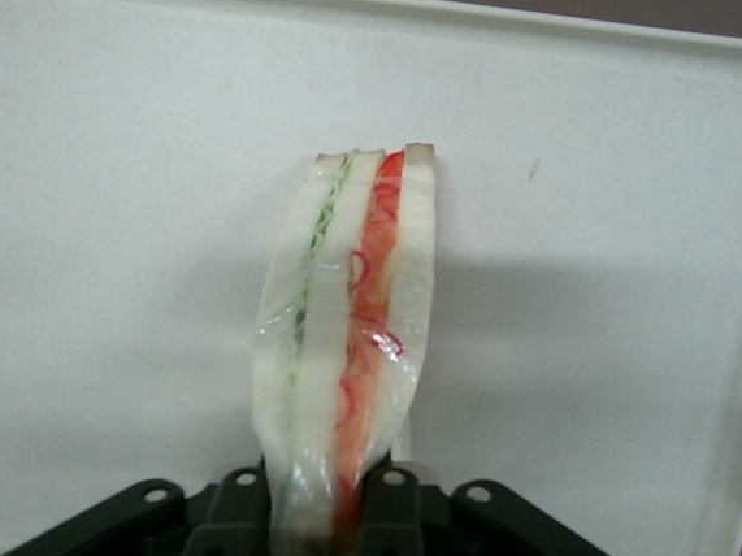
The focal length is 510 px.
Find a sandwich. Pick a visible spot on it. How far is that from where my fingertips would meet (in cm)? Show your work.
Where the fingertips would meet: pixel (336, 439), depth: about 16.3 cm
Sandwich: pixel (345, 350), depth: about 13.0 cm
Forward = object depth - fingertip depth = 13.0 - 16.3 = -3.3 cm
Right of the fingertips: about 0.5 cm
Down from the fingertips: about -3.4 cm
Distance = sqrt(forward^2 + right^2 + down^2) = sqrt((-3.3)^2 + 0.5^2 + (-3.4)^2) = 4.8 cm
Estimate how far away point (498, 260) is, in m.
0.21
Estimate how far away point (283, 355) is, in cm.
13.0
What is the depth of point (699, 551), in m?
0.24
